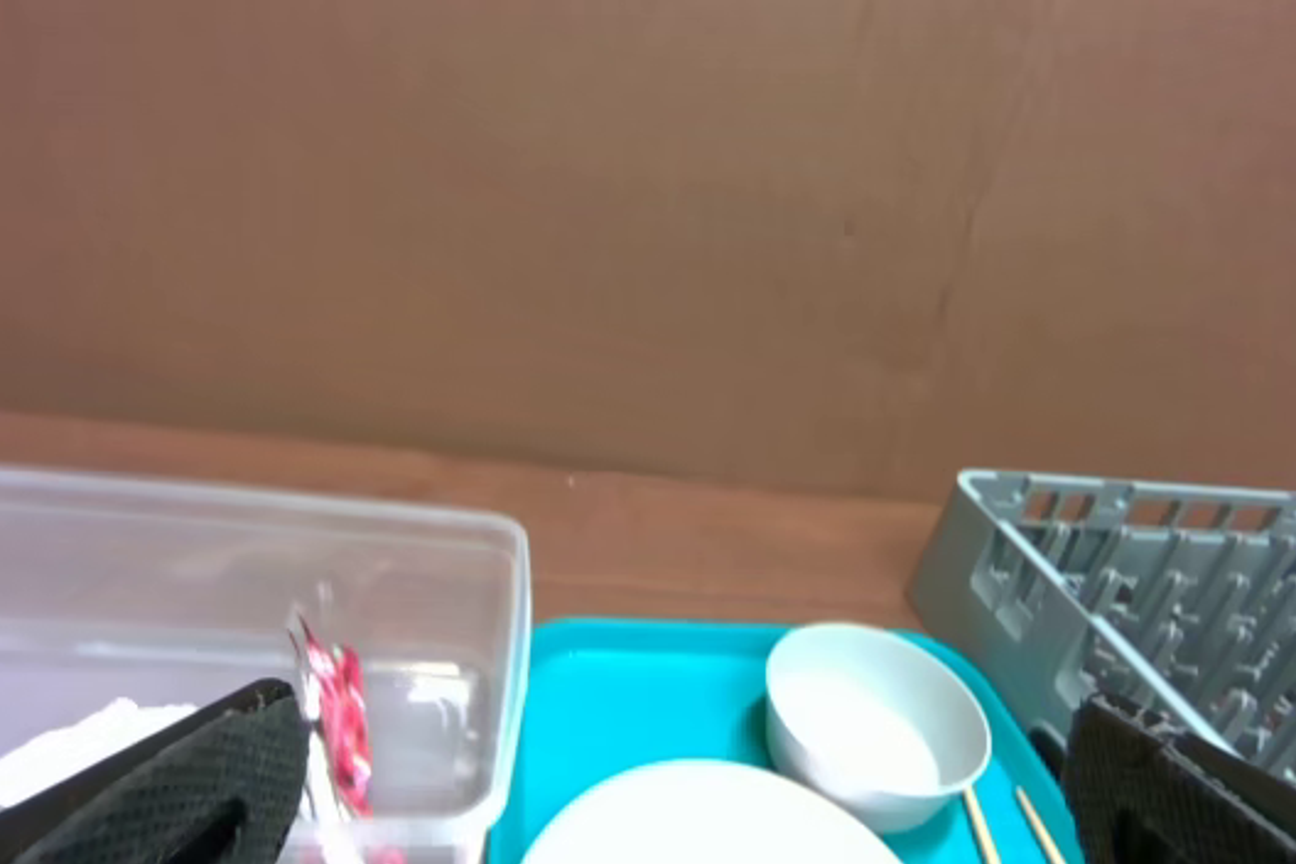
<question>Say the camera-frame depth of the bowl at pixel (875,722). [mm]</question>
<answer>It's about 461 mm away.</answer>
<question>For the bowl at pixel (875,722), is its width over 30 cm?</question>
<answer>no</answer>
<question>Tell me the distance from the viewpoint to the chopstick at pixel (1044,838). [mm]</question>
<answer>Its depth is about 414 mm.</answer>
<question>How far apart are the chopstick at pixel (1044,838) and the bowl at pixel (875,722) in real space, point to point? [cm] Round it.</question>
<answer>Estimated: 10 cm.</answer>
